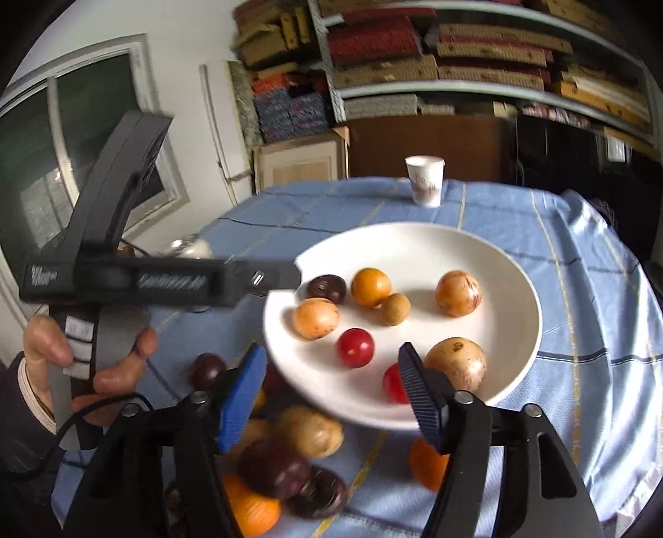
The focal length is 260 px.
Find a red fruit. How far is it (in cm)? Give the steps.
Location: (354, 348)
Opposite edges: (336, 350), (374, 345)
Size in pixels = √((374 - 336)² + (350 - 345)²) = 38 px
Real size ≈ 2.9 cm
Distance from the camera = focal length × real size / size in pixels = 260 × 2.9 / 38 = 19.8 cm
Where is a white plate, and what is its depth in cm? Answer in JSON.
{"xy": [414, 248], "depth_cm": 30.5}
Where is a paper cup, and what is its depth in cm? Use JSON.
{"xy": [425, 180], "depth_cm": 40.7}
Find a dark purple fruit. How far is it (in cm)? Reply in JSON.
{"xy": [327, 289], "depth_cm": 25.1}
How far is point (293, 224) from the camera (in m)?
0.47
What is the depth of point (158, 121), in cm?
9.0
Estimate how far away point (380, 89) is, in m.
0.98
